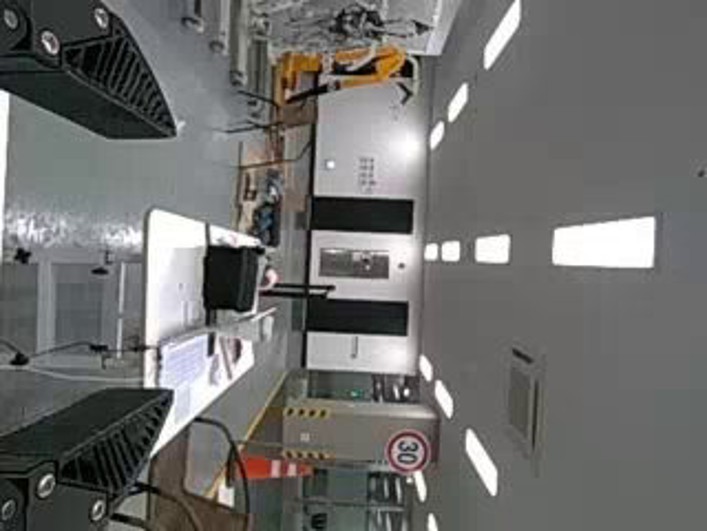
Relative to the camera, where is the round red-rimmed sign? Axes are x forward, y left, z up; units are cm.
506.1, -65.6, -200.8
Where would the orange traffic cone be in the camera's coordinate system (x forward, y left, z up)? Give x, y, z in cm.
470.7, 71.9, -202.2
